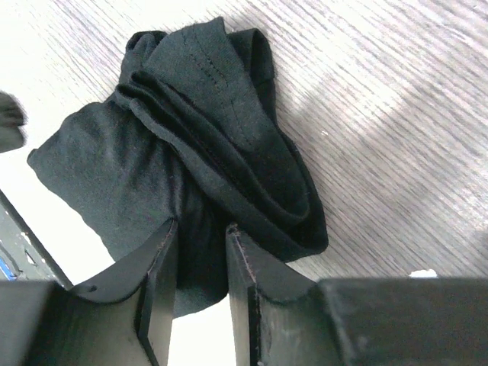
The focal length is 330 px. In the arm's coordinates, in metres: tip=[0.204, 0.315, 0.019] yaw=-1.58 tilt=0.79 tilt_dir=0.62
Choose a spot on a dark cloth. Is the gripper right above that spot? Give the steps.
Dark cloth: at (177, 152)
Spot straight below the gripper: (213, 219)
Gap right in the picture ≈ -0.003 m
Gap up in the picture ≈ 0.036 m
Picture right, in the arm's axes = (cos(yaw), sin(yaw)) = (cos(-1.58), sin(-1.58)) = (-0.009, -1.000)
Picture up, in the arm's axes = (-sin(yaw), cos(yaw)) = (1.000, -0.009)
Move = gap right × picture right + gap up × picture up = -0.003 × (-0.009, -1.000) + 0.036 × (1.000, -0.009) = (0.036, 0.003) m
Target = tip + move = (0.204, 0.315) + (0.036, 0.003) = (0.240, 0.318) m
Distance to move = √(0.036² + 0.003²) = 0.036 m
Lined up (within 0.02 m)? 0.036 ≥ 0.02, so no
